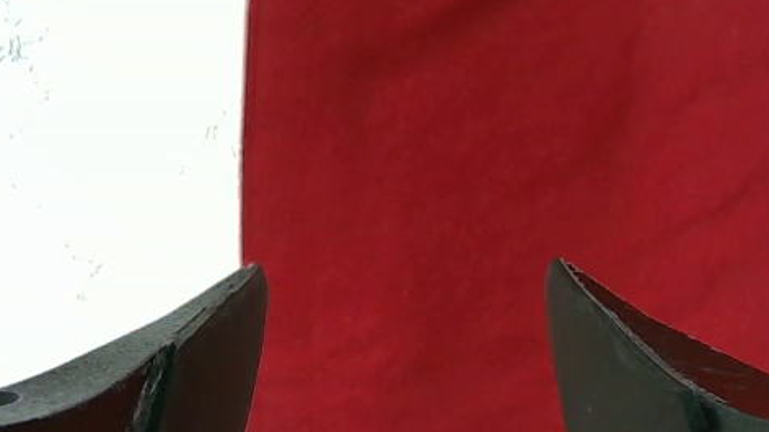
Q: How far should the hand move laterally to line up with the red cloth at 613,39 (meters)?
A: Right by 0.096 meters
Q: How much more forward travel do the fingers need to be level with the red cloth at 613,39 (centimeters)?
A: 16.5 centimeters
